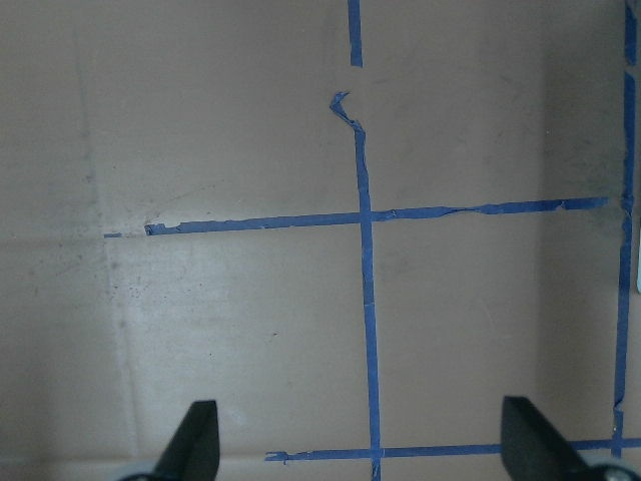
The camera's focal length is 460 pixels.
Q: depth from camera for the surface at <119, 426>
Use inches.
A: Seen from the camera, the surface at <119, 426> lies at a depth of 18.8 in.
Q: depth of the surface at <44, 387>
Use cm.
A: The surface at <44, 387> sits 47.4 cm from the camera.
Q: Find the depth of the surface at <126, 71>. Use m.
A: Along the camera's viewing axis, the surface at <126, 71> is 0.420 m out.
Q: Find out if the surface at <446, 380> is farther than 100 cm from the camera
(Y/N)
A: N
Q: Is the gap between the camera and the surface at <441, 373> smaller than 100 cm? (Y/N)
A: Y
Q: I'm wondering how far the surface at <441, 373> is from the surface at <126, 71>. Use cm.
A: The direct distance between the surface at <126, 71> and the surface at <441, 373> works out to 41.1 cm.
